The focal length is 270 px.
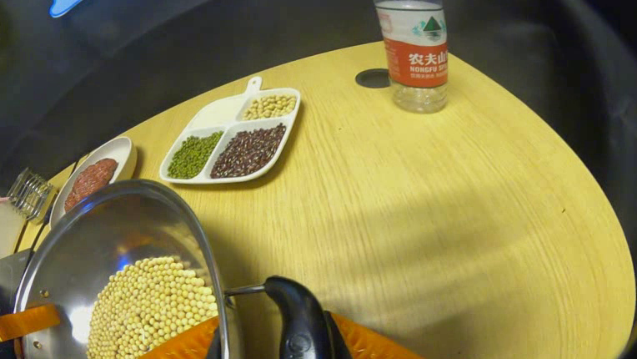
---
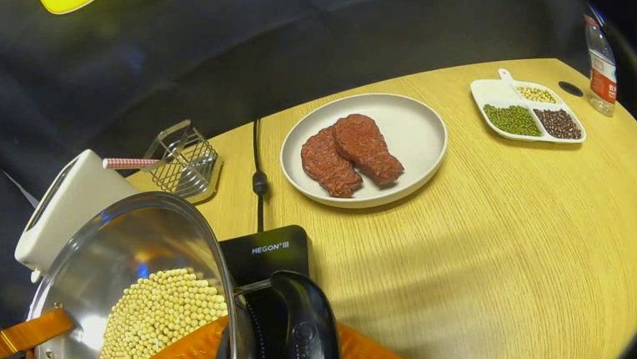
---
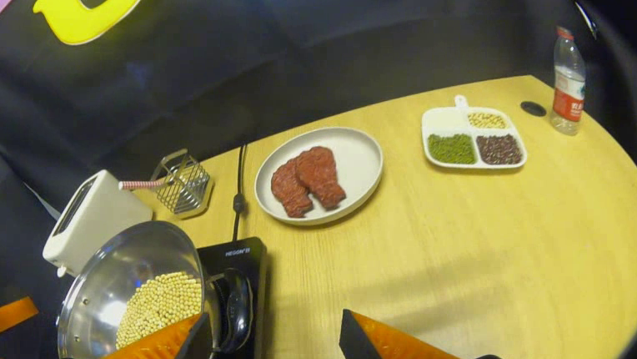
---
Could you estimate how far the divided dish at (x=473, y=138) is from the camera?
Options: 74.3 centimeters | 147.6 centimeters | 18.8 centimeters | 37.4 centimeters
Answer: 37.4 centimeters
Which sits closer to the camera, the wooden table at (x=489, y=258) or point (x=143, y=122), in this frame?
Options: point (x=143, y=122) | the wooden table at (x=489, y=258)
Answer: the wooden table at (x=489, y=258)
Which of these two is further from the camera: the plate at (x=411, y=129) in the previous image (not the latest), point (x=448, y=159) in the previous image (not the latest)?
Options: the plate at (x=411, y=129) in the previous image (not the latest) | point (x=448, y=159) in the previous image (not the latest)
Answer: the plate at (x=411, y=129) in the previous image (not the latest)
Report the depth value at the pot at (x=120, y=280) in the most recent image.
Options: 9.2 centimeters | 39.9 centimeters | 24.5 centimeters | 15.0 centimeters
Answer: 24.5 centimeters
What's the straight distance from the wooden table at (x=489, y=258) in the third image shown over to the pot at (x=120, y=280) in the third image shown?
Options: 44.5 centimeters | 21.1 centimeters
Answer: 44.5 centimeters
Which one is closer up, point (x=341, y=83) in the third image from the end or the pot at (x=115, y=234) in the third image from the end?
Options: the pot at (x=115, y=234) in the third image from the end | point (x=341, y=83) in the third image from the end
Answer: the pot at (x=115, y=234) in the third image from the end
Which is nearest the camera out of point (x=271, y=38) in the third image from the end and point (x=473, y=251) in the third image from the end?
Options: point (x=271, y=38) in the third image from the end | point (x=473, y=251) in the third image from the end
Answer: point (x=473, y=251) in the third image from the end
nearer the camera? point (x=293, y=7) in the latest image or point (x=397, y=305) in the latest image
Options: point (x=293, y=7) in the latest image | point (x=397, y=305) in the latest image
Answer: point (x=397, y=305) in the latest image
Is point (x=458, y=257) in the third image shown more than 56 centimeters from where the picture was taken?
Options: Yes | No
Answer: No
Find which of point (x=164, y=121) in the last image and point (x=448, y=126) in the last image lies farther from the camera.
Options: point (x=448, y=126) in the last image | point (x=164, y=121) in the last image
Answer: point (x=164, y=121) in the last image
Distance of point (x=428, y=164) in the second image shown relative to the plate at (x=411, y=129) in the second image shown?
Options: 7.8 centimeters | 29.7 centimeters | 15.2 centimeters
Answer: 7.8 centimeters
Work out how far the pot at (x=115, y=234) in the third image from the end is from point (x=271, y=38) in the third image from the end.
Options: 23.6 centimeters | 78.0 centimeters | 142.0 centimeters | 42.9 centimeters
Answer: 42.9 centimeters
